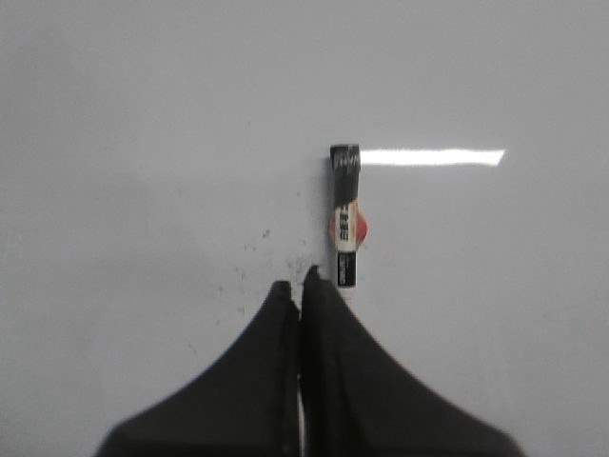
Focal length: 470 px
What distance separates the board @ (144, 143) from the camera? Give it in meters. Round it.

0.36 m

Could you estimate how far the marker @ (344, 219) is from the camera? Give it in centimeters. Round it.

34 cm

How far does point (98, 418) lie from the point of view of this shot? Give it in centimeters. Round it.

39 cm

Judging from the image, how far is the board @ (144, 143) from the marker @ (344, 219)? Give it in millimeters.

166 mm

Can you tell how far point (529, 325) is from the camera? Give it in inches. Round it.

15 in

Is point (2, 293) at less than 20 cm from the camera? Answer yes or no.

no

